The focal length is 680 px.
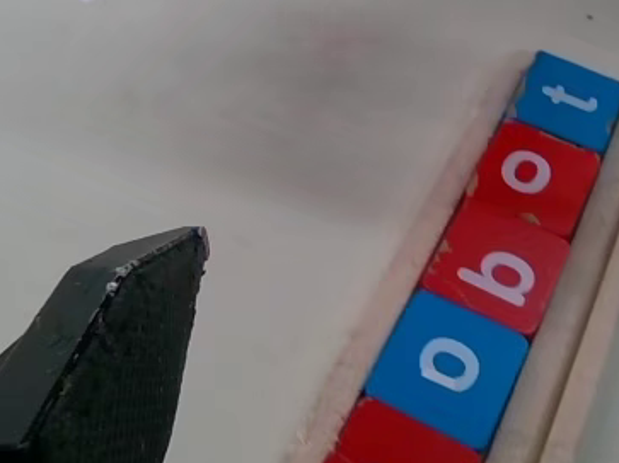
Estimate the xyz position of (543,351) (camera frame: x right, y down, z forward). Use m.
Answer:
(0.057, 0.030, 0.162)

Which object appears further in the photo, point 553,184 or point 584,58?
point 584,58

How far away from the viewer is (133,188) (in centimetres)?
19.6

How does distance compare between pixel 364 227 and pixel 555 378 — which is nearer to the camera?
pixel 555 378

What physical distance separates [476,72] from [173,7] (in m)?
0.106

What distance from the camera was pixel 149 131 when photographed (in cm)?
20.7

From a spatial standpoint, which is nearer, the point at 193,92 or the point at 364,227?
the point at 364,227

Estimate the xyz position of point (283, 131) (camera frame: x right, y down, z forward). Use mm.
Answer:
(-7, -31, 206)

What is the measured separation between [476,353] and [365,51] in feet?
0.367

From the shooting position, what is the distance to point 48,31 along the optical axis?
9.01 inches

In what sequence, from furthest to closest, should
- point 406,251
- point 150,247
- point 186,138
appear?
point 186,138
point 406,251
point 150,247

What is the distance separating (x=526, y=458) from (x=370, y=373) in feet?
0.131

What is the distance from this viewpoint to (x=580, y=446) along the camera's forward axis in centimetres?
15.2

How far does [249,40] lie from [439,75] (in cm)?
6.4

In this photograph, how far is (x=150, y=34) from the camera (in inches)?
8.98

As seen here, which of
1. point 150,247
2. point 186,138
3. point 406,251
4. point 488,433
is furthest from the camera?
point 186,138

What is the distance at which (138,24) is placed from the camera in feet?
0.756

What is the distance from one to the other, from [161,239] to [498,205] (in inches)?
4.42

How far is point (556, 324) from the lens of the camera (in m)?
0.166

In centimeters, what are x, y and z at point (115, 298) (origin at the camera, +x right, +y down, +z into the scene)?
(-2.1, 0.7, 7.5)

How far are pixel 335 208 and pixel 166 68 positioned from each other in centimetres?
7.6

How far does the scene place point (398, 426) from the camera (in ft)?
0.495

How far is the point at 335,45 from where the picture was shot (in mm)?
224
